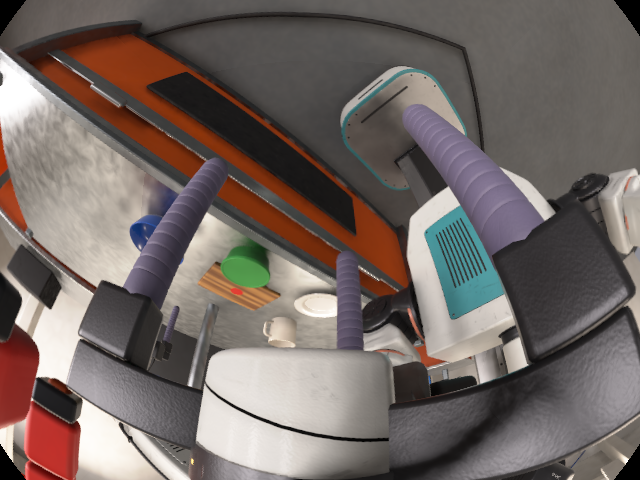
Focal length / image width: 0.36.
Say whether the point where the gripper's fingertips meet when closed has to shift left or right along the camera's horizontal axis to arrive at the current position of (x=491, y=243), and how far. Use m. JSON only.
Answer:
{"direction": "right", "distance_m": 0.034}

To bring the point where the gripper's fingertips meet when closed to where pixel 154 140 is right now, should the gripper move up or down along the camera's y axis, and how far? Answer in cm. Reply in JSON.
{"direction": "up", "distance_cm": 25.3}

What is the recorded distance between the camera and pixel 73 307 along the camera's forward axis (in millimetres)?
2366

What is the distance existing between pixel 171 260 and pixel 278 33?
3.832ft

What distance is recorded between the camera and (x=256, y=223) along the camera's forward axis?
53.3cm

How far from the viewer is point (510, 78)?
72.4 cm

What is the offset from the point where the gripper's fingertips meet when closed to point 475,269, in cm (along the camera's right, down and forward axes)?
(23.8, 7.9, 15.9)

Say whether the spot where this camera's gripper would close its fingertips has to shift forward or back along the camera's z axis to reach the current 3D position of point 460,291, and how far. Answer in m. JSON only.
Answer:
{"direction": "forward", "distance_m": 0.166}

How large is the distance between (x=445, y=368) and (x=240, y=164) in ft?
13.535

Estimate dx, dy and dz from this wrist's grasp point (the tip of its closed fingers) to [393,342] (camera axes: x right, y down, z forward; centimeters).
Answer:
(11.5, 19.8, 19.2)

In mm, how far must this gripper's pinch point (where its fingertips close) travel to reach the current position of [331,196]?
942

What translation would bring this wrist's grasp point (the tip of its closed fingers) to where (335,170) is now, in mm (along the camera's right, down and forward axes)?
(88, -373, 1159)

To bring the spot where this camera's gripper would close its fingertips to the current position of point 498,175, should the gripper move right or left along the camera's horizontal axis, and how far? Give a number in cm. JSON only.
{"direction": "right", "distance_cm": 4.1}

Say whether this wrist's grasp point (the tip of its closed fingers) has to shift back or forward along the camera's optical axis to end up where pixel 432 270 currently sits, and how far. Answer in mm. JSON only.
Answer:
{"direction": "forward", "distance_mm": 237}

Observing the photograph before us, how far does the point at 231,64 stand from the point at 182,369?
4.983 metres

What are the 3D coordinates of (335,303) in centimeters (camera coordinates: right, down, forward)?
(5.3, 21.6, 75.6)

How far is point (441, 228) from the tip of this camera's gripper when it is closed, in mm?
337

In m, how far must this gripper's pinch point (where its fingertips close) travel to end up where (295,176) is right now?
0.817

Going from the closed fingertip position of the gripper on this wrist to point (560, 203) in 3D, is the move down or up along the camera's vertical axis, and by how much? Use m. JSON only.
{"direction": "up", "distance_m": 0.024}

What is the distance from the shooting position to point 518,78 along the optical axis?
70.5 cm
